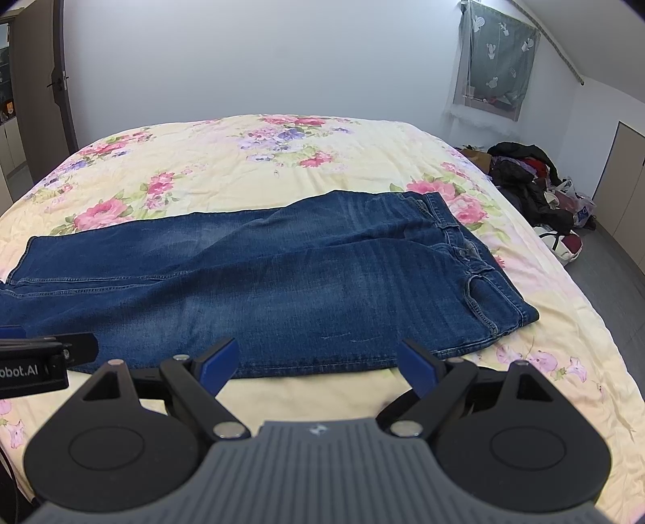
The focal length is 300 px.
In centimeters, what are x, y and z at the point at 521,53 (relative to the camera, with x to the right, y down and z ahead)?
(192.6, -205.5, 179.2)

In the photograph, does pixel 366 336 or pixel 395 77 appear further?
pixel 395 77

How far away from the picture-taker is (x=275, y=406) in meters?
0.30

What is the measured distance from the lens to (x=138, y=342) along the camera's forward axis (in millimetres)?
347

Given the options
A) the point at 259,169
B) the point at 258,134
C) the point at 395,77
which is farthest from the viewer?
the point at 395,77

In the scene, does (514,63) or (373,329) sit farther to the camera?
(514,63)

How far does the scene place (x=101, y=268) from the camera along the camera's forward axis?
0.45 m

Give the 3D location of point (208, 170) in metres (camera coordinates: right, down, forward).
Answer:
(-0.302, -0.271, 0.756)

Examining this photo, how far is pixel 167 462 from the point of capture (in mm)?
43

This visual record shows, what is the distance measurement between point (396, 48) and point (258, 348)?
2430mm

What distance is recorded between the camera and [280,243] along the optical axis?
1.684 ft

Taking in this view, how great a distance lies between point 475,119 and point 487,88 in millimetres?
357

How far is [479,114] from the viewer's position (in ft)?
7.34

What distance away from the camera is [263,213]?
0.60m

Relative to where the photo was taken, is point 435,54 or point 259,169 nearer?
point 259,169

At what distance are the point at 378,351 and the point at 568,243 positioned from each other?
6.921 feet

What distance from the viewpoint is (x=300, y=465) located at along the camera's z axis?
0.05 m

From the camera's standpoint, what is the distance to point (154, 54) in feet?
5.13

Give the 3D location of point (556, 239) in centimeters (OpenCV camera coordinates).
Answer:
(164.1, -20.8, 158.4)

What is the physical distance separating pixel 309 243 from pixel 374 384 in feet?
0.92

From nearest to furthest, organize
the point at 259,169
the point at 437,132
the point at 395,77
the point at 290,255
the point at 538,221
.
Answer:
1. the point at 290,255
2. the point at 259,169
3. the point at 538,221
4. the point at 395,77
5. the point at 437,132

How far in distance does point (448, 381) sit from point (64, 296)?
572 millimetres

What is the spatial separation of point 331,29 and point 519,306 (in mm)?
2227
